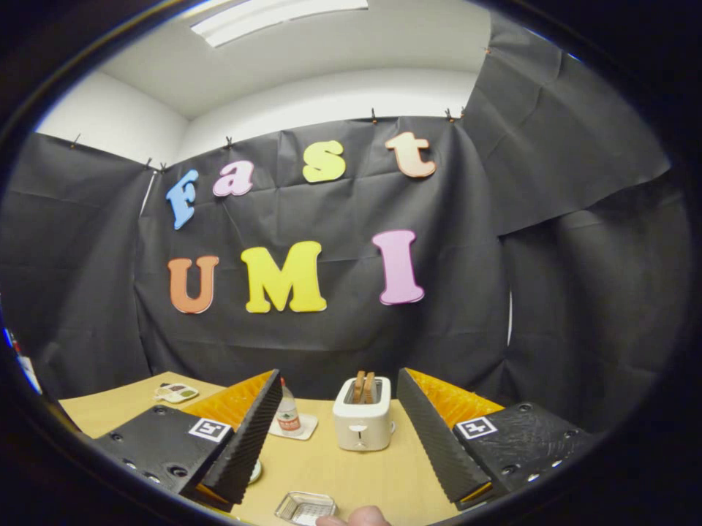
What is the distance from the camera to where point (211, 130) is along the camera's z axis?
1304 millimetres

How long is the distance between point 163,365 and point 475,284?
1.538 metres

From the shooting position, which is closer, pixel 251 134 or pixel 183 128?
pixel 251 134

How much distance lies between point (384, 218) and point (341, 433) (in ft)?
2.615

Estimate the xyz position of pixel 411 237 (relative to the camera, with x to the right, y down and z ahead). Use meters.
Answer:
(0.220, -0.109, 0.837)

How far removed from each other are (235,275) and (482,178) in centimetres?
112.3

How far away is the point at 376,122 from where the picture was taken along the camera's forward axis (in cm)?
94.3

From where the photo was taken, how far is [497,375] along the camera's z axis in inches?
26.56

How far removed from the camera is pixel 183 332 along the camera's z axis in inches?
33.88

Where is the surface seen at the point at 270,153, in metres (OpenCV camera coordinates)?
(-0.376, -0.602, 0.966)

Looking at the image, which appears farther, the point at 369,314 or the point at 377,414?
the point at 369,314

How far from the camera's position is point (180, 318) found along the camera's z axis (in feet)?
2.872

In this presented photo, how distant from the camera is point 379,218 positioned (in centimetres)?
87.2

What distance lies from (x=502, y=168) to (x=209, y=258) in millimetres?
1274

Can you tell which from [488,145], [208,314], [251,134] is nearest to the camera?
[488,145]

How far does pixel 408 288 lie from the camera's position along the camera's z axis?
81.1cm

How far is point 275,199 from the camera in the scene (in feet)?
3.036

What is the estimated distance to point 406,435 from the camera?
0.424 metres

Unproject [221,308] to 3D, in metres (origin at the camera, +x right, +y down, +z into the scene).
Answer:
(-0.547, 0.222, 0.879)

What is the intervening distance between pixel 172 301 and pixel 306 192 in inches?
34.77

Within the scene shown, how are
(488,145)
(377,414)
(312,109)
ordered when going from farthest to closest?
(312,109)
(488,145)
(377,414)

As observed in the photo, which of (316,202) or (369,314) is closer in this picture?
(369,314)

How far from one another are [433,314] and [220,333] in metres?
0.869
